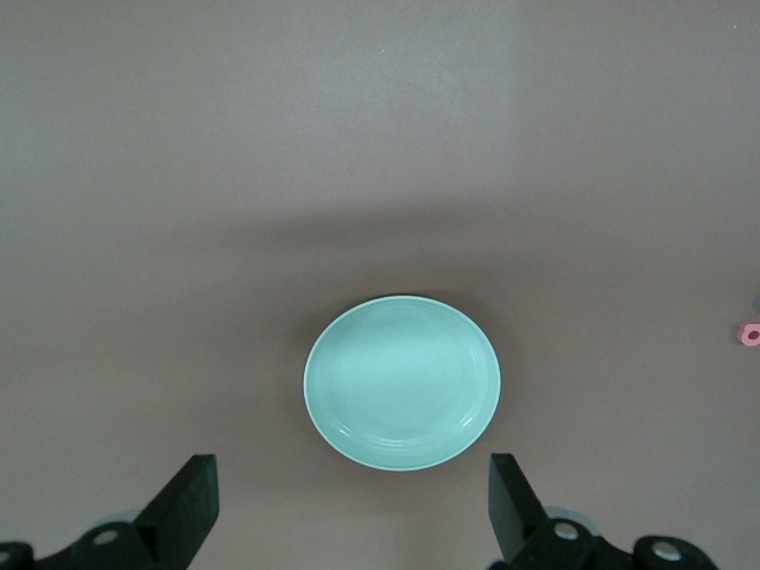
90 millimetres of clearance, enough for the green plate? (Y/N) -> N
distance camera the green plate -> 483 millimetres
